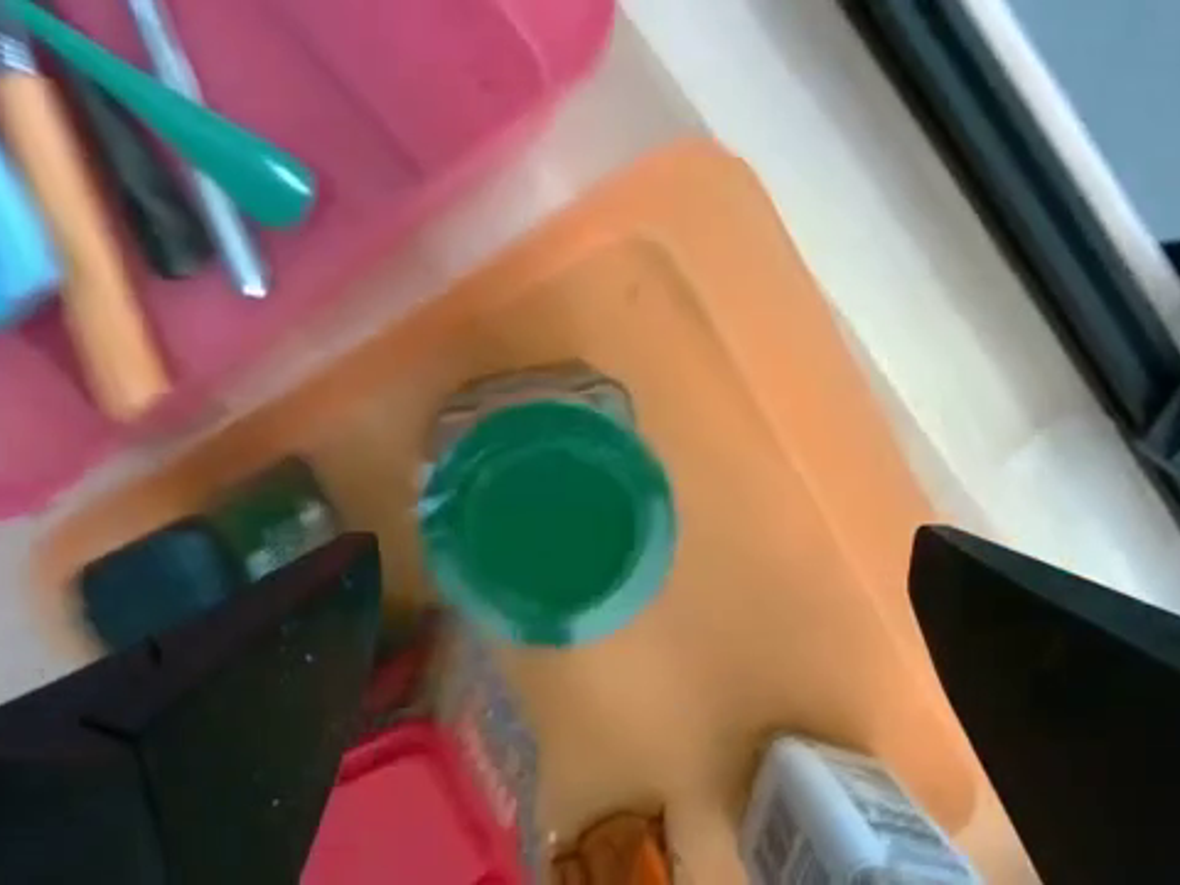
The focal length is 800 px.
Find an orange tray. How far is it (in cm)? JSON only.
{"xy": [775, 320], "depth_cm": 24.8}
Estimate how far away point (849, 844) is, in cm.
20.6
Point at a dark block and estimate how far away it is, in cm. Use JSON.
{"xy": [178, 578], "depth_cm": 15.9}
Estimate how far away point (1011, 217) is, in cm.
24.1
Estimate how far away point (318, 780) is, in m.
0.087
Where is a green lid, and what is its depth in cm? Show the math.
Location: (544, 522)
Edge pixels: (424, 546), (673, 501)
Size in the image = sqrt((673 - 424)^2 + (546 - 501)^2) = 253 px
Physical size ≈ 4.4 cm
Distance from the camera = focal length * physical size / size in the image = 800 * 4.4 / 253 = 13.9 cm
